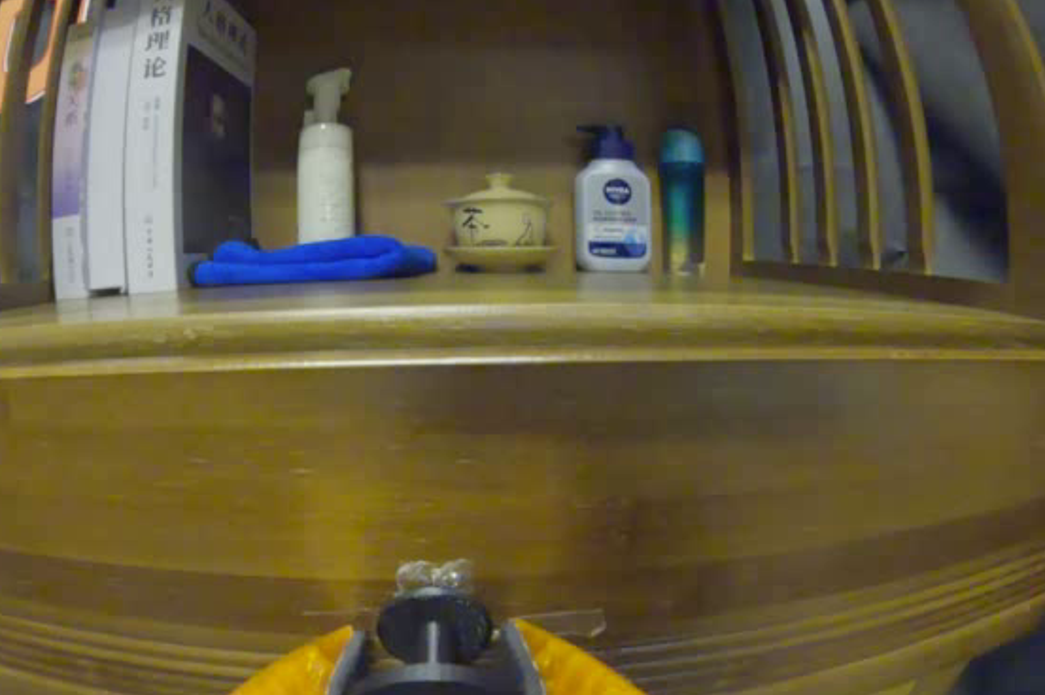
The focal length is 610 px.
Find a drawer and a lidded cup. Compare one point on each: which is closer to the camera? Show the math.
Drawer: pixel (426, 501), depth ≈ 13.4 cm
Lidded cup: pixel (499, 220), depth ≈ 41.6 cm
Comparison: 13.4 < 41.6
Answer: drawer
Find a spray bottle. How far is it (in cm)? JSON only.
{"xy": [325, 163], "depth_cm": 43.1}
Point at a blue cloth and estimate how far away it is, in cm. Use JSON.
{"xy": [312, 261], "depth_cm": 36.1}
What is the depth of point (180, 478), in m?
0.134
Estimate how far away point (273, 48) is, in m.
0.441
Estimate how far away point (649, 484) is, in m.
0.133
